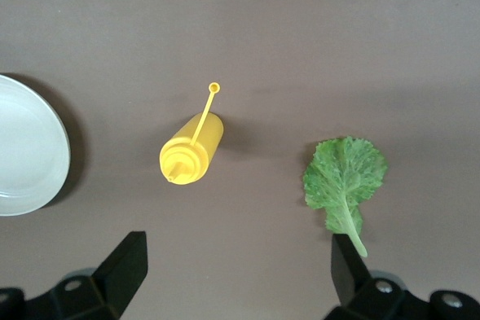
- The green lettuce leaf sits on which side of the fingers, left or right?
= right
- Distance and direction, both horizontal and vertical, from the gripper's aim to the yellow squeeze bottle (inches)?
= left: 2.3; up: 0.7
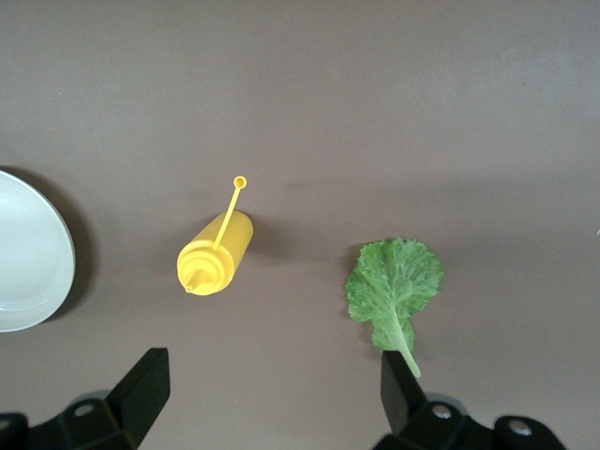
- The green lettuce leaf sits on which side of the fingers, left or right?
= right
- Distance and direction, both horizontal and vertical, from the gripper's aim to the yellow squeeze bottle (inches)?
= left: 2.4; up: 0.7
